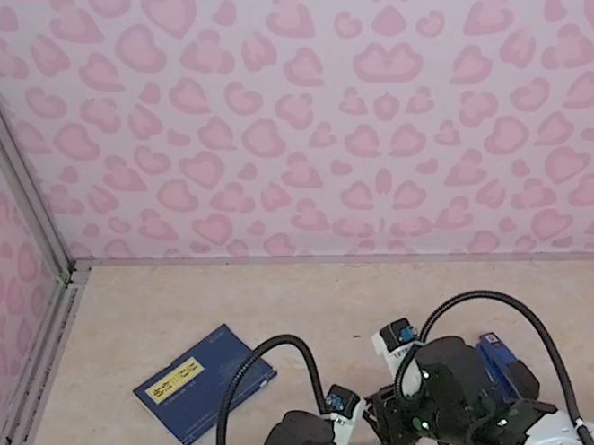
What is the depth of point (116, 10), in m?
0.911
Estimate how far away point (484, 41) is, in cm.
95.8
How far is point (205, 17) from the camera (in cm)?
92.4
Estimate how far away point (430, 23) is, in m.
0.940
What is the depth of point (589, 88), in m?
1.014
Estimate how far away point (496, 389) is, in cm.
71.0
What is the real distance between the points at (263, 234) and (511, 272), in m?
0.457
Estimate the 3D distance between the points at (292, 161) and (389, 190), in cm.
17.5
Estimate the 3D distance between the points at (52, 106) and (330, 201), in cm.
46.0
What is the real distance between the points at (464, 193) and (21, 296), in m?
0.774
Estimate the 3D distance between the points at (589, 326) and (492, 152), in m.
0.338
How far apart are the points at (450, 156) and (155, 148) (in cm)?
47.8
